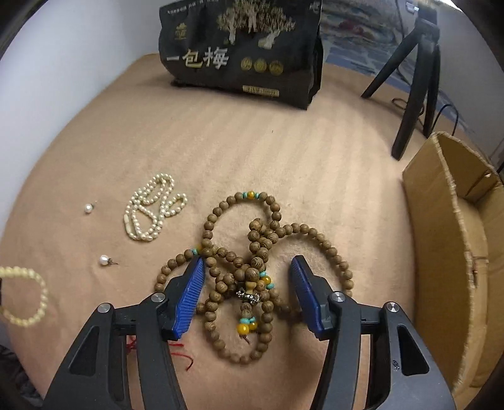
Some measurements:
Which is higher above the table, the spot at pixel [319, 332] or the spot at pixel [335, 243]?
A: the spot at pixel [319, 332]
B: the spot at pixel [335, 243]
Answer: A
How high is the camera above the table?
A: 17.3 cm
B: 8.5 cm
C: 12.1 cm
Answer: C
